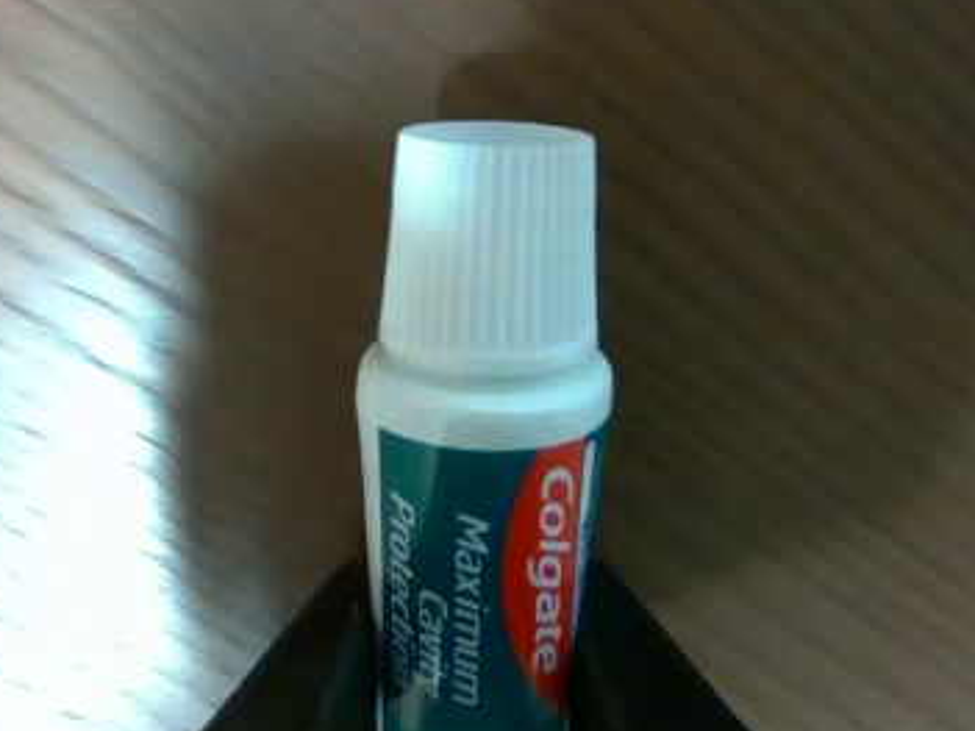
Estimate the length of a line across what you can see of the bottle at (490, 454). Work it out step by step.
Physical size ≈ 1.8 cm
Opposite edges: (362, 454), (604, 454)
Size in pixels = 604 − 362 = 242 px
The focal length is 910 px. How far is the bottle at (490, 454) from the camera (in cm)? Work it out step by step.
Depth = focal length × physical size ÷ size in pixels = 910 × 1.8 ÷ 242 = 6.8 cm
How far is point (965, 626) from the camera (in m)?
0.102
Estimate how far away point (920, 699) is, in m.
0.104
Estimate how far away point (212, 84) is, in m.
0.080
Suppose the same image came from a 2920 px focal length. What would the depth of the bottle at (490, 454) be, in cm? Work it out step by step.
Depth = focal length × physical size ÷ size in pixels = 2920 × 1.8 ÷ 242 = 21.7 cm
